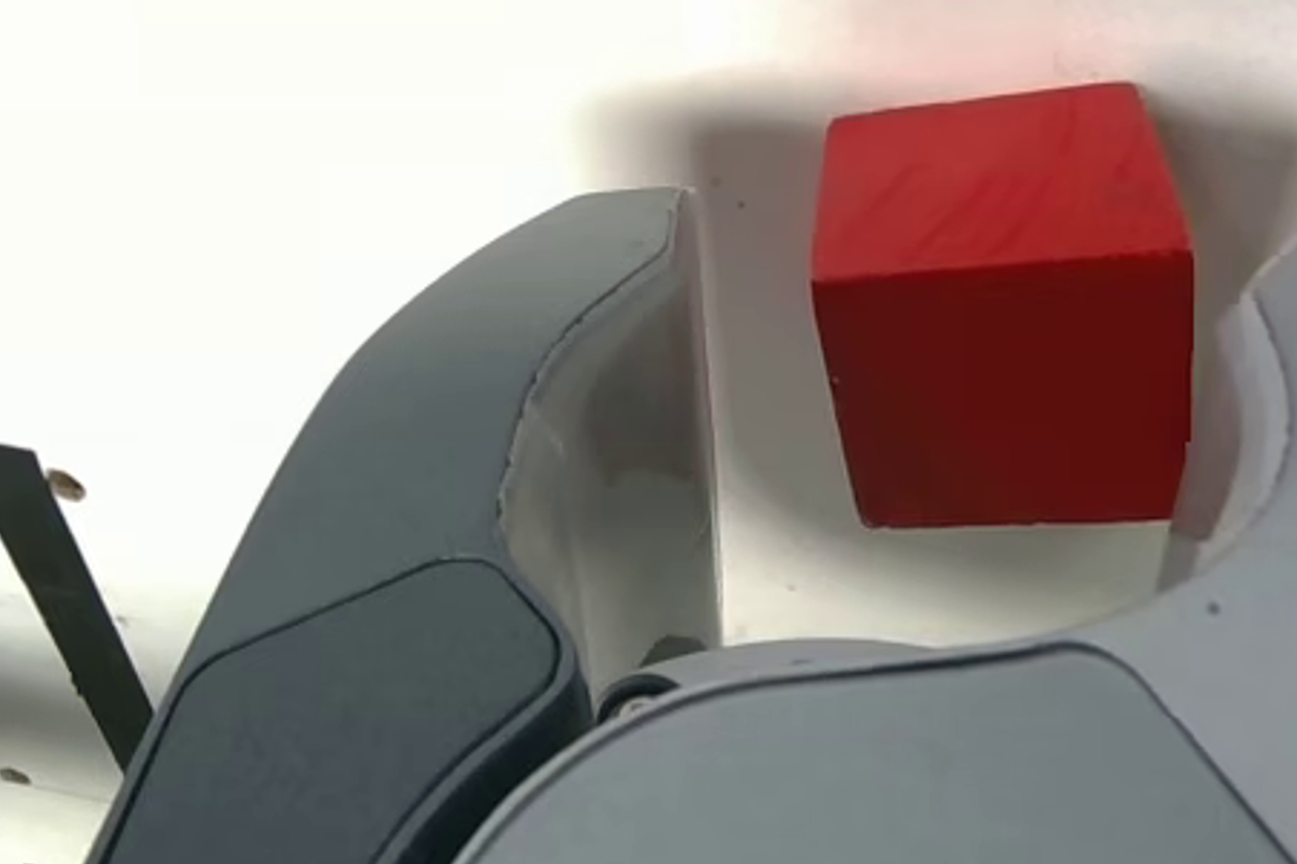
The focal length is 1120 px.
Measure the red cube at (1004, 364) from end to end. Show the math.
True size ≈ 5.4 cm
Endpoints: (997, 99), (1009, 523)
Apparent size = sqrt((1009 - 997)^2 + (523 - 99)^2) = 424 px
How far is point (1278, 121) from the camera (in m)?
0.145
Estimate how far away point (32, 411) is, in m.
0.225
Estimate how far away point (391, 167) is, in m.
0.174
